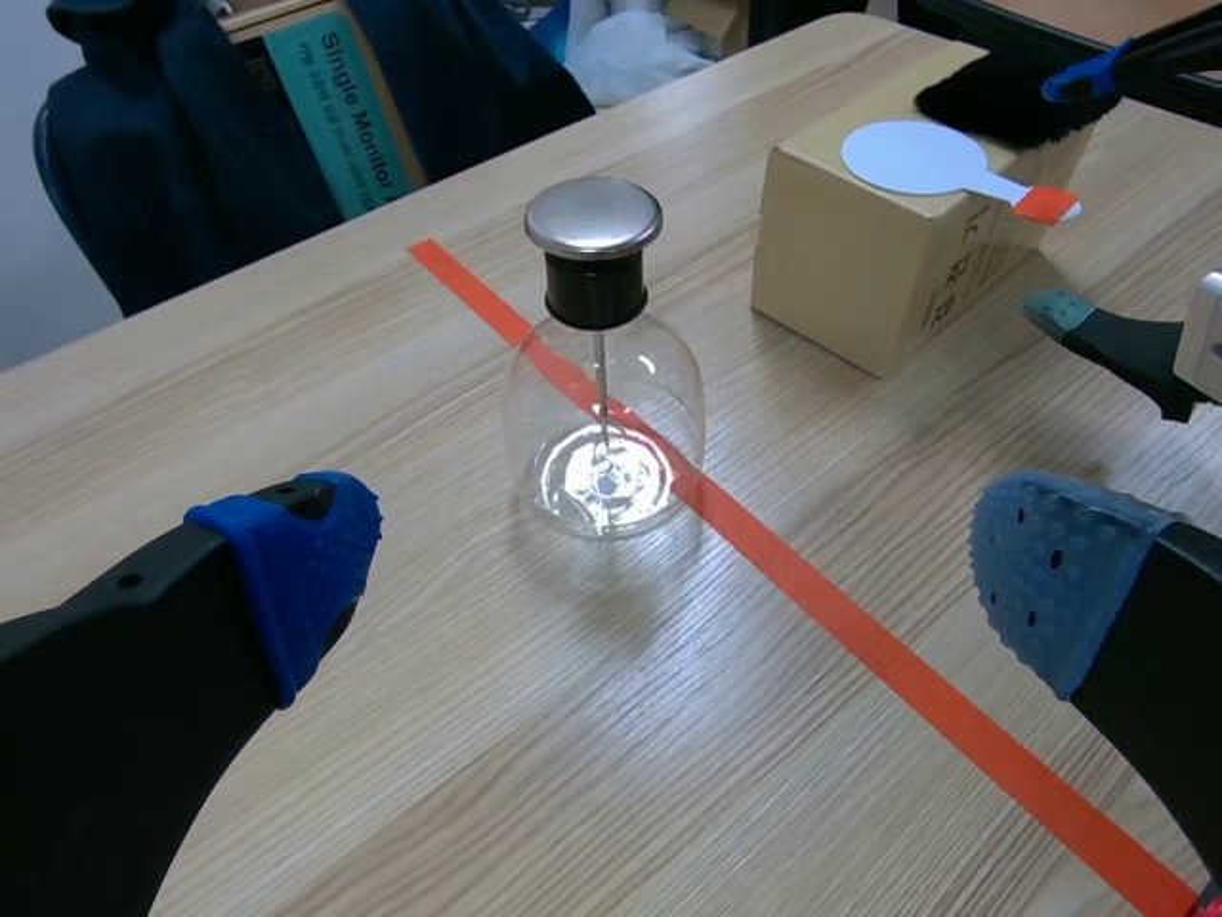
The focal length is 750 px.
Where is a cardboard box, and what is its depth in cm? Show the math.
Pixel: (308, 52)
Edges: (295, 115), (375, 64)
Apparent span = √((375 - 295)² + (115 - 64)²) = 95 px
Actual span ≈ 7.1 cm
Depth = focal length × actual span / apparent span = 750 × 7.1 / 95 = 56.1 cm
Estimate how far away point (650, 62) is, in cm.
184.6
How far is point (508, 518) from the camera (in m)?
0.369
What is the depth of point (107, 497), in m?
0.391
